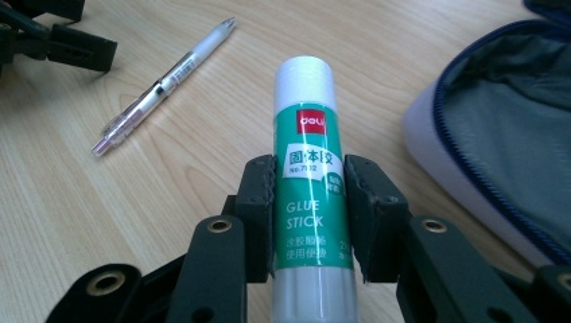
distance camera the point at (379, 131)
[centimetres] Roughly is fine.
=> 17
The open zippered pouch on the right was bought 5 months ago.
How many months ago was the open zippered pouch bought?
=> The pouch was bought 5 months ago.
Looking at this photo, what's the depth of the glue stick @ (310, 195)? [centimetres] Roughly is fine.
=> 9
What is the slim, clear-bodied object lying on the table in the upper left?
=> A pen
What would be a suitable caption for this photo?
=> A robotic gripper holds a green and white tube above a wooden table.
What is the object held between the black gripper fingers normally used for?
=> It is used for sticking paper and other light materials together.
